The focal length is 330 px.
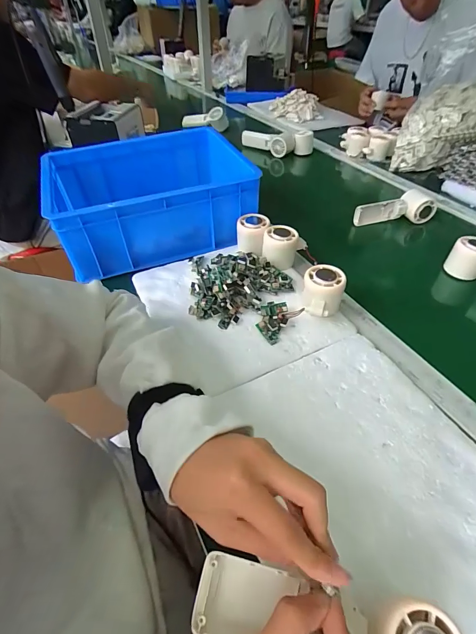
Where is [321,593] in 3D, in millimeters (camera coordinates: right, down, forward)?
(52, 173, 205)

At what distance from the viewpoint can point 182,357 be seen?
1.365ft

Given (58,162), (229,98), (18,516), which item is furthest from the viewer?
(229,98)

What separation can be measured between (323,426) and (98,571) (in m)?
0.26

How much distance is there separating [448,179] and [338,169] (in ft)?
1.05

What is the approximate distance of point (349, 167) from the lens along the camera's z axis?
0.98m

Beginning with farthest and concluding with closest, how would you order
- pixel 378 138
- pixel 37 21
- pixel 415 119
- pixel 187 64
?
pixel 187 64, pixel 378 138, pixel 415 119, pixel 37 21

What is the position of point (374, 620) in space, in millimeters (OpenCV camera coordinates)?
(86, 192, 209)

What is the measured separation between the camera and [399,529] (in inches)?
11.22

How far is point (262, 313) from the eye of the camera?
1.520 ft

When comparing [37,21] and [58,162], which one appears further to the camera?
[37,21]

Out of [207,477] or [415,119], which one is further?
[415,119]

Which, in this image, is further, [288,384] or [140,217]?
[140,217]

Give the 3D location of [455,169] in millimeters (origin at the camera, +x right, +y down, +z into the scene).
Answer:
(506, -342, 767)

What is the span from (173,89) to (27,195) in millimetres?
1289

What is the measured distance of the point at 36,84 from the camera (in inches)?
31.60

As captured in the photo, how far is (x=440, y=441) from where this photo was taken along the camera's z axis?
34.8cm

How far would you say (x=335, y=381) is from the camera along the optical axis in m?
0.40

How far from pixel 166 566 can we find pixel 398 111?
138.7cm

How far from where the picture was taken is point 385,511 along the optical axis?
0.29 m

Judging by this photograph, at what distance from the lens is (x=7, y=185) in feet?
3.19

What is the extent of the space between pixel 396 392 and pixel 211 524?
0.27 metres

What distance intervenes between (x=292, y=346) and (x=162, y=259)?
0.28 metres
